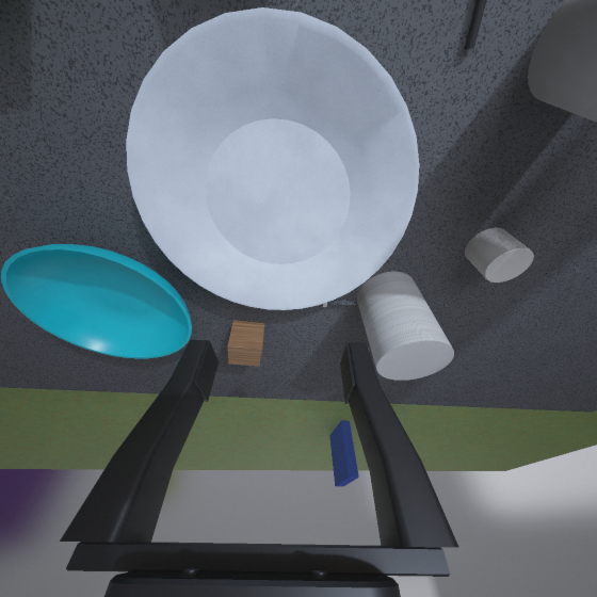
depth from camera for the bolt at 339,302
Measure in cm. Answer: It's about 26.3cm away.
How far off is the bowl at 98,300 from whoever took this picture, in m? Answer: The depth is 0.257m.
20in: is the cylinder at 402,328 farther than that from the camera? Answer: no
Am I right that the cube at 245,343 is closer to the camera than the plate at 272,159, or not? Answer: no
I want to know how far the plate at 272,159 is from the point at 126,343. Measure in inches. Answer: Straight line: 10.4in.
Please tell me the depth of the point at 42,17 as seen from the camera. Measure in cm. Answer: The depth is 12.3cm.
